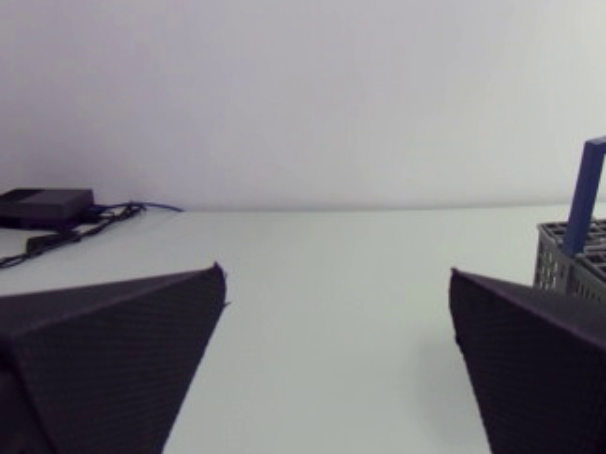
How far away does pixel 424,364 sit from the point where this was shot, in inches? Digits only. 14.3
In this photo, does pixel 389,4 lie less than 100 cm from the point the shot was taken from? Yes.
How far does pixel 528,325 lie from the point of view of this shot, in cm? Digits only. 6.0
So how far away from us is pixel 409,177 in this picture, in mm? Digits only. 781
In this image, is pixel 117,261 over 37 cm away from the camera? Yes.
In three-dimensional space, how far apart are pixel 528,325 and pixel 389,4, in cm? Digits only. 74.7
